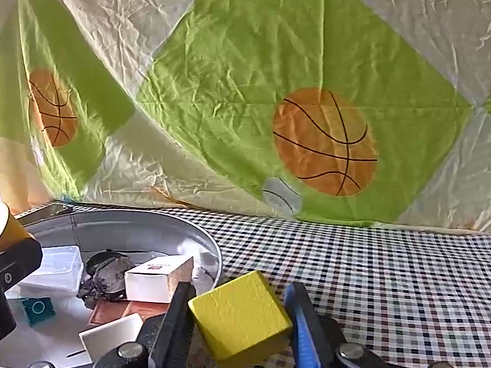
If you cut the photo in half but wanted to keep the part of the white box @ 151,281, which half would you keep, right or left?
left
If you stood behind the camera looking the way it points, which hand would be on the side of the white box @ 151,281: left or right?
left
